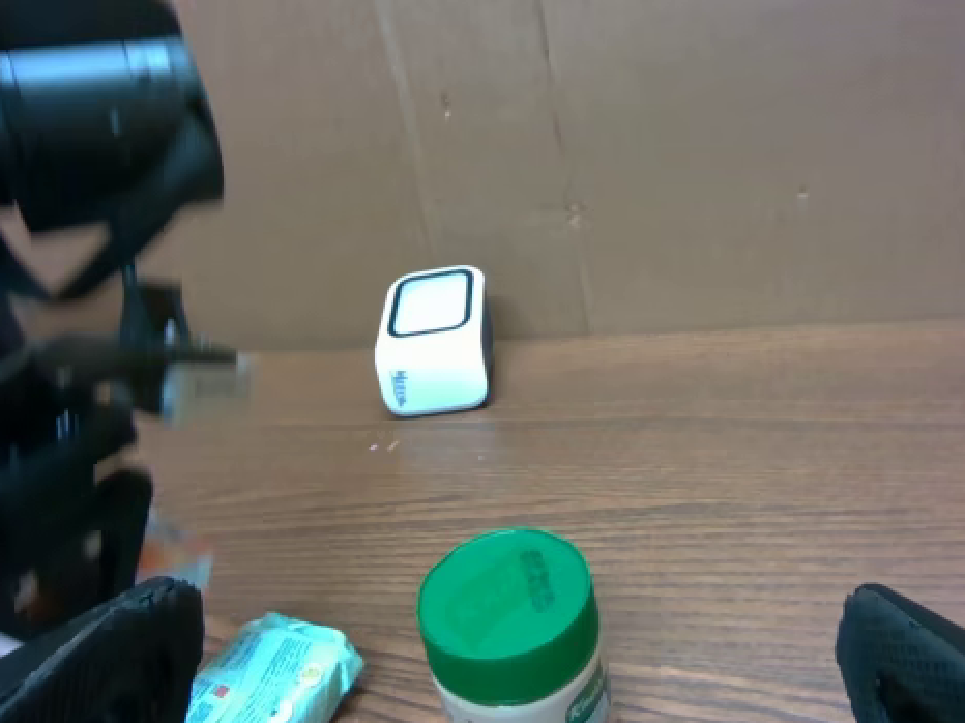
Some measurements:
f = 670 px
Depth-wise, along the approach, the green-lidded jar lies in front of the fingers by 113 mm.
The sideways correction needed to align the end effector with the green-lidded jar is 6 mm to the left.
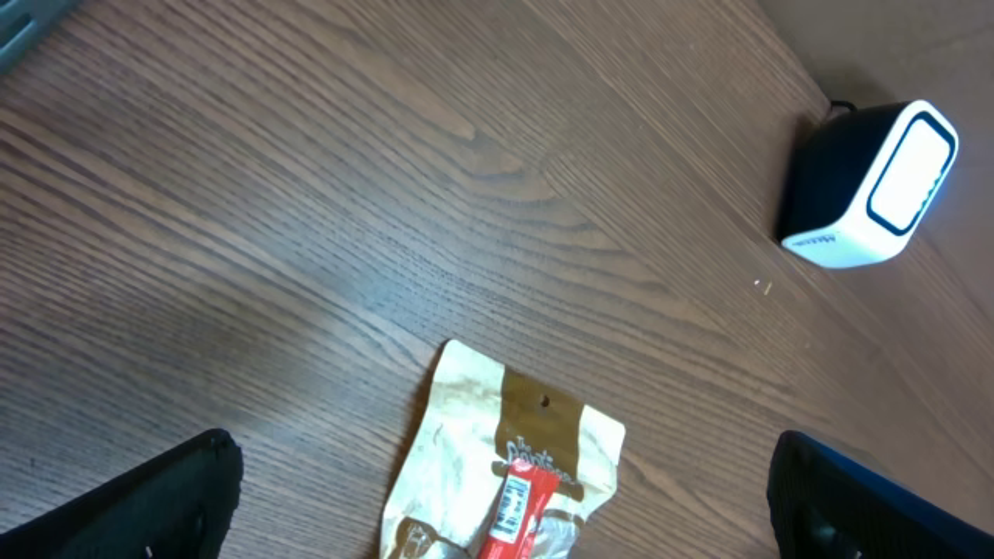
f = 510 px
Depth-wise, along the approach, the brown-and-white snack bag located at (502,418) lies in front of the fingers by 156 mm.
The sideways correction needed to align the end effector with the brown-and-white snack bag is 2 mm to the right.
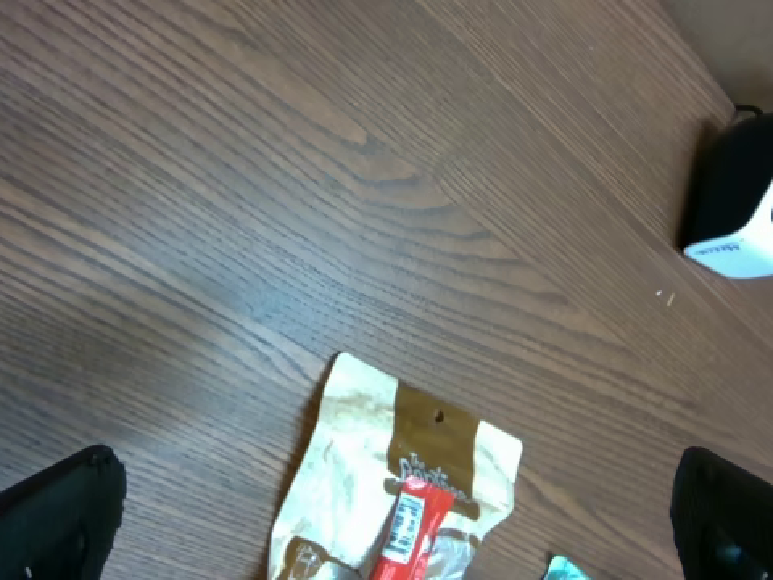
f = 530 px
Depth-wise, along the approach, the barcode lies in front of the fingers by 112 mm.
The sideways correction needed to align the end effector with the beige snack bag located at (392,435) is 1 mm to the right.
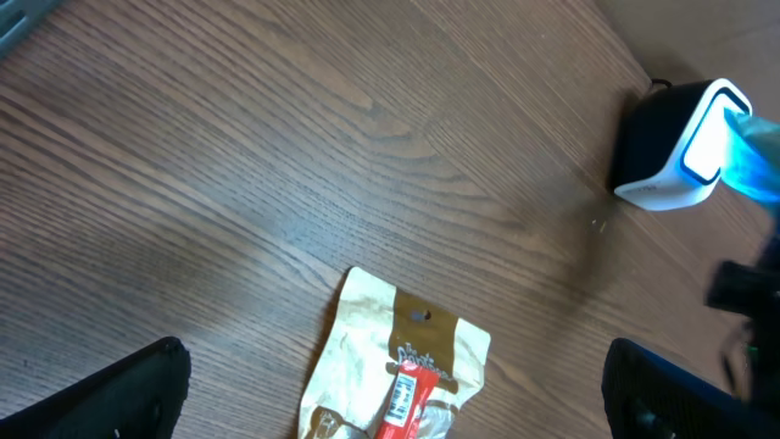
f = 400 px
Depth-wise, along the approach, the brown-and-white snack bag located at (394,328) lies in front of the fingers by 156 mm.
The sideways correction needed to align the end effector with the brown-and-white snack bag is 2 mm to the right.
